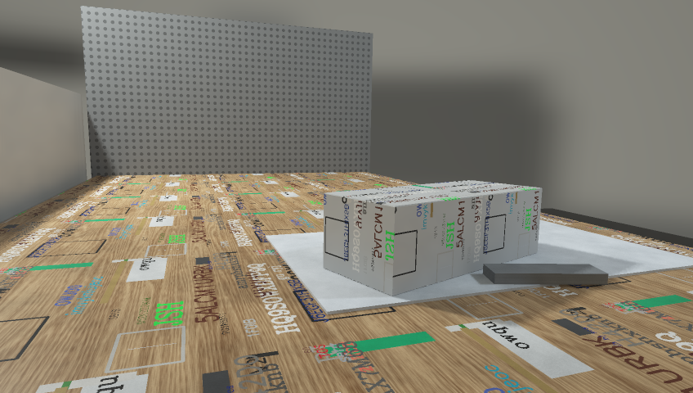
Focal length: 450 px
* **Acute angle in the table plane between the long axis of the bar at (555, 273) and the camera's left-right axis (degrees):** 2 degrees
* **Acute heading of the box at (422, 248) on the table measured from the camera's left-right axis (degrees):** 39 degrees
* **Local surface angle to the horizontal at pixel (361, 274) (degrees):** 90 degrees
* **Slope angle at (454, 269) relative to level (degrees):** 90 degrees
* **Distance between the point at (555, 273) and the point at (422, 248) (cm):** 12 cm
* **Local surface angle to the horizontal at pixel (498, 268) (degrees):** 0 degrees
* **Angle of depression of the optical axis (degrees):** 8 degrees
